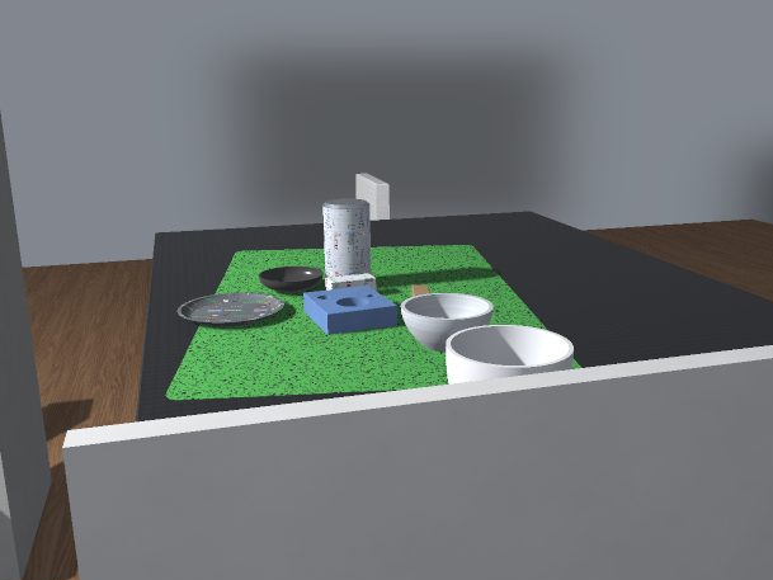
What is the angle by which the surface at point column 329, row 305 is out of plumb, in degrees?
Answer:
87°
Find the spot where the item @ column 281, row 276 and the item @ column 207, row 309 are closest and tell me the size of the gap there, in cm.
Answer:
2.2 centimetres
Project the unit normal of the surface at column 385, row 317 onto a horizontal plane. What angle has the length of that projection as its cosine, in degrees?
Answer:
0°
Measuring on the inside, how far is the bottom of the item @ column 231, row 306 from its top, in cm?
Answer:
0.8 centimetres
